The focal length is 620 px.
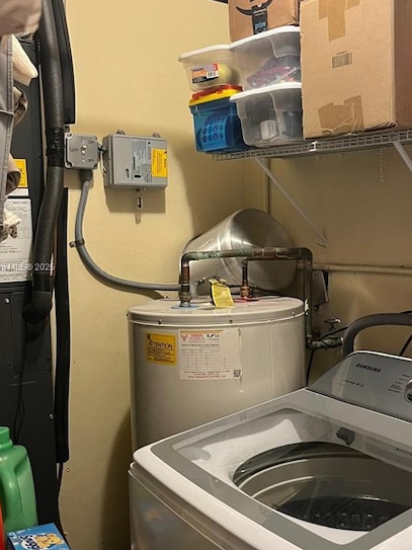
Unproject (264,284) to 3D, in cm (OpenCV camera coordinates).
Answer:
(20, 3, 212)

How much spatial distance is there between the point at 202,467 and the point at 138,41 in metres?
1.54

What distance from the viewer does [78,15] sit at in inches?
82.9

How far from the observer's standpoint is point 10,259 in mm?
1835

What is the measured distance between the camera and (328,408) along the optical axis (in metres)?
1.55

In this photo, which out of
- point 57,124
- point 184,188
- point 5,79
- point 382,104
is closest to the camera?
point 5,79

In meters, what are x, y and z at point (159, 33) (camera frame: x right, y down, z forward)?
(-0.17, -0.88, 2.26)

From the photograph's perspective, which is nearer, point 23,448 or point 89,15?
point 23,448

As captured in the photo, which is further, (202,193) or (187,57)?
(202,193)

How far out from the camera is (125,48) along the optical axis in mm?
2189

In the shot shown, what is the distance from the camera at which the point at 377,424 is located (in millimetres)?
1406

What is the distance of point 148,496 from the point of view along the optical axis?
1347mm

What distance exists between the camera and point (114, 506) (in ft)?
7.26

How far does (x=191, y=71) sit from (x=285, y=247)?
66 cm

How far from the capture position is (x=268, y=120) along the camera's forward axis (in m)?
1.76

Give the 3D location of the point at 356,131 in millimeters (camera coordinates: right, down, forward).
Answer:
(361, -344, 1451)

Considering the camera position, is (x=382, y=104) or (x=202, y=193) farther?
(x=202, y=193)

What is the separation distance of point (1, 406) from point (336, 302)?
3.62ft

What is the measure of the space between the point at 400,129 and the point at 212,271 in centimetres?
90

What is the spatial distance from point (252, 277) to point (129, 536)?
103cm

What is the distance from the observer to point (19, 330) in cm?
184

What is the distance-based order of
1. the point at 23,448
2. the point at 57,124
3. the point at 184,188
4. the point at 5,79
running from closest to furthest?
1. the point at 5,79
2. the point at 23,448
3. the point at 57,124
4. the point at 184,188

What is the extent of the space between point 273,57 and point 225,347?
82cm
